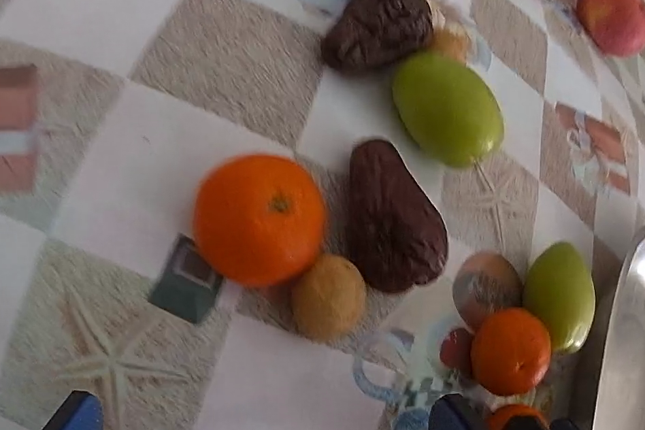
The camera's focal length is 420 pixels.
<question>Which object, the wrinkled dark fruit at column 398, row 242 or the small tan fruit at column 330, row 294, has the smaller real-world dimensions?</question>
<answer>the small tan fruit</answer>
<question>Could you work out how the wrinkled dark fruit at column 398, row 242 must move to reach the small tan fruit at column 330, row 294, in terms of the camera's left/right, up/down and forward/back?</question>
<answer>0.9 inches left, 0.6 inches down, 0.1 inches back</answer>
